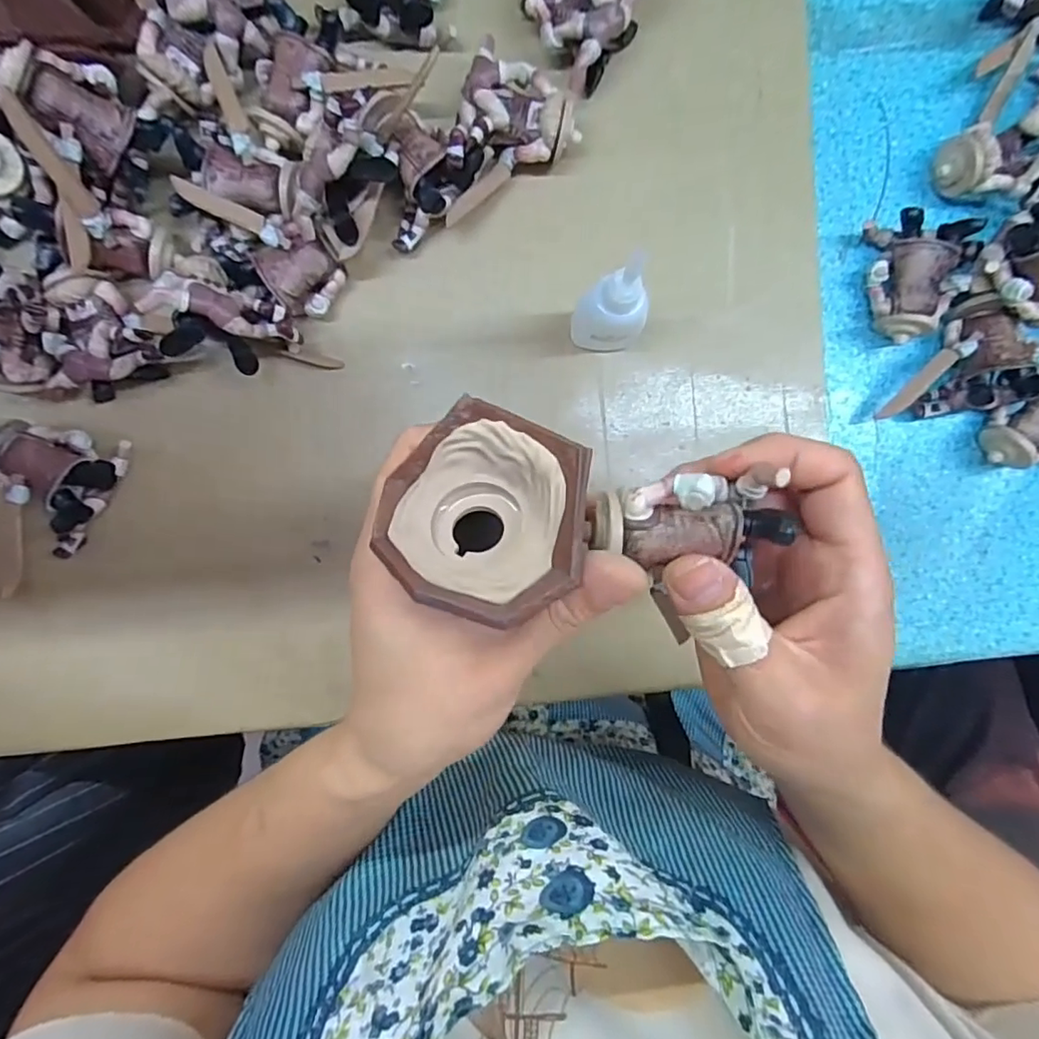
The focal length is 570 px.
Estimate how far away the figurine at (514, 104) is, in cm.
27.7
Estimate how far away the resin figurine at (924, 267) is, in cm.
29.0
